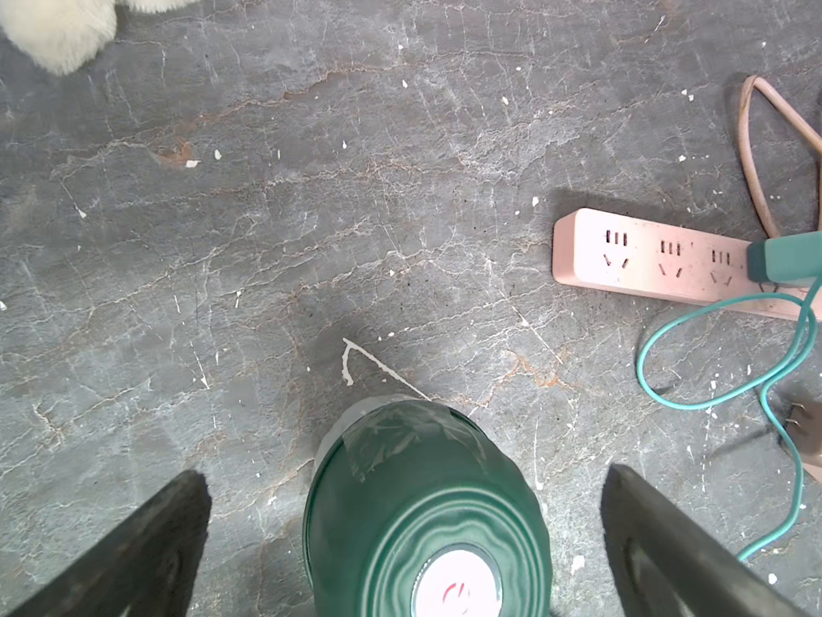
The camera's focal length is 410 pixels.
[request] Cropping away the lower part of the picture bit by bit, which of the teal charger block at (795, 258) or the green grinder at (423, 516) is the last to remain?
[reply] the teal charger block
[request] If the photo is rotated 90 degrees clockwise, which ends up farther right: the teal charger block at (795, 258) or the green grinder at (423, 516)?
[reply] the teal charger block
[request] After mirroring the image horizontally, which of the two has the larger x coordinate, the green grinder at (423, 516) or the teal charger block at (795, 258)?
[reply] the green grinder
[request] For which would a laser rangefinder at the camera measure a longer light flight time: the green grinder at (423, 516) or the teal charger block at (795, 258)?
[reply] the teal charger block
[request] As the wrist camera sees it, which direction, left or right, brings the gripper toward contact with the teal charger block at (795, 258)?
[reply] right
